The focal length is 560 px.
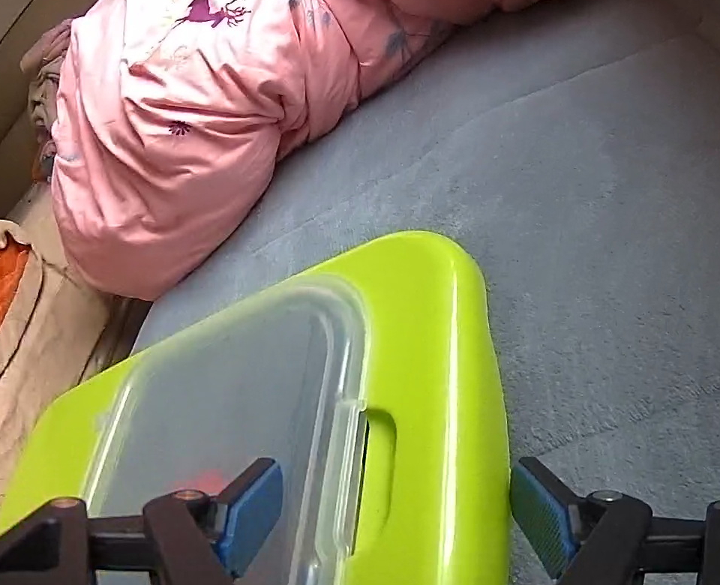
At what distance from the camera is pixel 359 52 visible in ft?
2.22

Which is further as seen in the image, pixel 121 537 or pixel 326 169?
pixel 326 169

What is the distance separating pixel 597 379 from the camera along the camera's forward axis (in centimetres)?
27.2

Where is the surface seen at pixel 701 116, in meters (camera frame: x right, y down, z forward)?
(0.251, -0.139, 0.349)

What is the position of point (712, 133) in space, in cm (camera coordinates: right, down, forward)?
(24.7, -12.0, 33.2)

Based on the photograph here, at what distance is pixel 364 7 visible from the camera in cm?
64.8

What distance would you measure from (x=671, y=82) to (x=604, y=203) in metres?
0.16

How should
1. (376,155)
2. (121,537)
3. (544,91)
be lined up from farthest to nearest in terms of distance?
1. (376,155)
2. (544,91)
3. (121,537)

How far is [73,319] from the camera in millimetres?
973

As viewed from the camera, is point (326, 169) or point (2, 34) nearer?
point (326, 169)

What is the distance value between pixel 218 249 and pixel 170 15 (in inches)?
12.57

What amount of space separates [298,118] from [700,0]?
0.49 metres

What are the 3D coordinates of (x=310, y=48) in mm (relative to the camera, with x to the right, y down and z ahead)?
(-63, -294, 628)

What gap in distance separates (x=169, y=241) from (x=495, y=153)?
0.42 m

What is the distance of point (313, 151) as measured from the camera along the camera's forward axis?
74.8 centimetres

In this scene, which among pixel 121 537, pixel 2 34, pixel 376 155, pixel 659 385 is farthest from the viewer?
pixel 2 34

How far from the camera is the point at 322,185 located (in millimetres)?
654

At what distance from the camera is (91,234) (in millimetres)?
676

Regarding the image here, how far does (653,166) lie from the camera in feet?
1.14

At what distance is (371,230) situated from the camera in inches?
20.46

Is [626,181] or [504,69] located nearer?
[626,181]

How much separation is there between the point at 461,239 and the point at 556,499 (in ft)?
1.12

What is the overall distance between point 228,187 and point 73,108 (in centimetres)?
27.0
